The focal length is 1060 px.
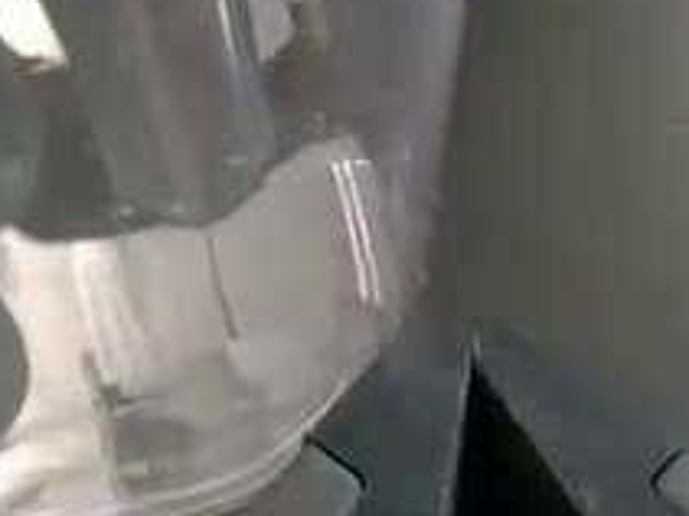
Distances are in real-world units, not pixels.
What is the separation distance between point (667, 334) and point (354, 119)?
0.05 meters

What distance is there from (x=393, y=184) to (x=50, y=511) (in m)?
0.06

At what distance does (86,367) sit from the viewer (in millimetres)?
129

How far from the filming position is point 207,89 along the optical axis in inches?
5.91

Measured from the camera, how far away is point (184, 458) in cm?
12.3

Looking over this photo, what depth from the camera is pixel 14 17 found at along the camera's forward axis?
0.528 ft

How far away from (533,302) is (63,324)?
57 millimetres

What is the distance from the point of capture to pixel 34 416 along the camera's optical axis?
4.97 inches

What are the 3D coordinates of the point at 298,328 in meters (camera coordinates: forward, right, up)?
(0.128, -0.005, -0.008)

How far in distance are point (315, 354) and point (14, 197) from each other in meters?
0.05

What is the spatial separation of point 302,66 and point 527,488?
0.289 ft

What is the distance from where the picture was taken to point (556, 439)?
7.6 centimetres

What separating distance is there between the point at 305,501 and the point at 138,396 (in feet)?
0.21

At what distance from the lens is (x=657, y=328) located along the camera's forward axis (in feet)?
0.38

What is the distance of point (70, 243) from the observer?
137 millimetres

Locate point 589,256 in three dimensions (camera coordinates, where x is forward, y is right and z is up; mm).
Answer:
(122, 28, 0)

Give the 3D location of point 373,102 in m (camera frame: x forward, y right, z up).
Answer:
(0.147, 0.004, 0.022)

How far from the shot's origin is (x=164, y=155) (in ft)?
0.47
